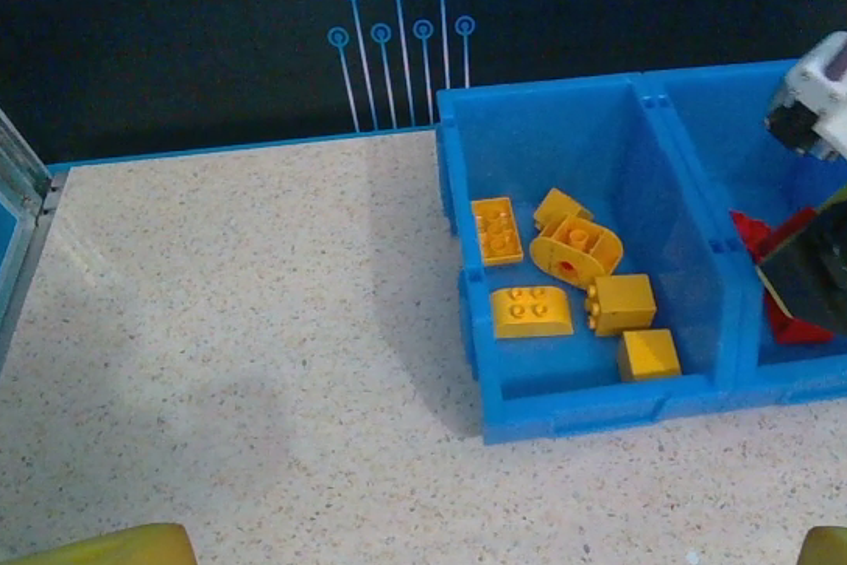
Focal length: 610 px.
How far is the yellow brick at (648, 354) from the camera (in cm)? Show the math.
True size ~ 3.7 cm
Endpoints: (619, 358), (675, 351)
Apparent size = sqrt((675 - 619)**2 + (358 - 351)**2) = 56 px
Depth = focal length * true size / apparent size = 610 * 3.7 / 56 = 40.3 cm
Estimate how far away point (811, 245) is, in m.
0.287
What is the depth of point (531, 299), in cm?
44.3
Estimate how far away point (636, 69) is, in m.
0.593
